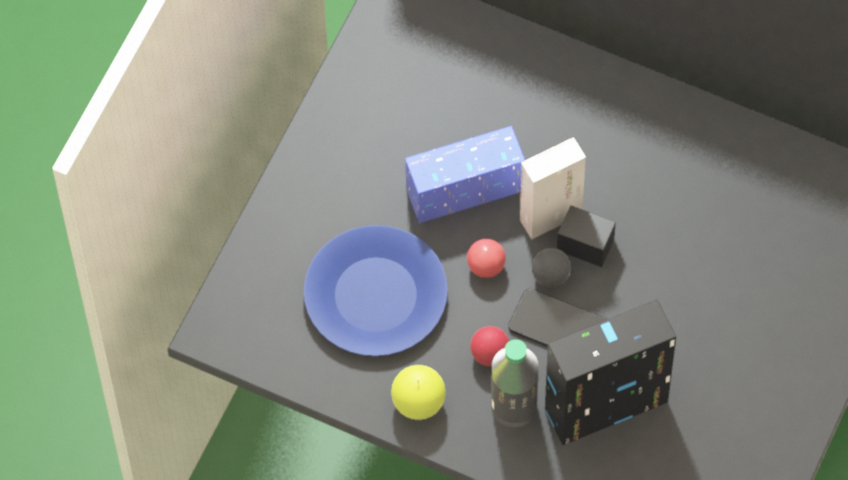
In the comparison between the spot at 26,141 and the box at pixel 586,236, the closer to the camera is the box at pixel 586,236.
In terms of distance to the camera, between the ball at pixel 486,258 and the spot at 416,467 the larger belongs to the spot at 416,467.
The camera sees the spot at 406,247 at a depth of 532 centimetres.
From the viewpoint of this photo, the spot at 406,64 is 547 centimetres away.
By my estimate, the spot at 521,159 is 528 centimetres from the camera.
From where the picture was taken, the spot at 83,200 is about 496 centimetres away.
The 3D distance between the box at pixel 586,236 and the spot at 329,257 comes to 37 centimetres.
The spot at 26,141 and the ball at pixel 486,258 are 144 centimetres apart.
